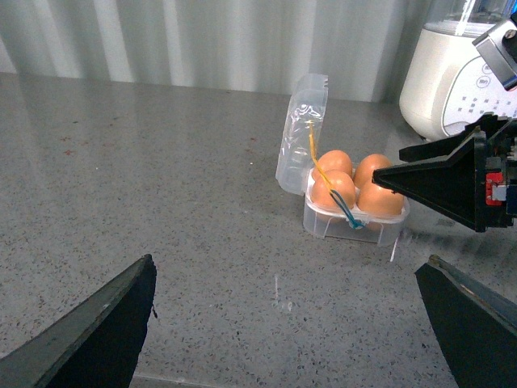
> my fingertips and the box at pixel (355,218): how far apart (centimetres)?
20.8 cm.
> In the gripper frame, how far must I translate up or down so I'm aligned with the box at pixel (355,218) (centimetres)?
Down: 9.3 cm.
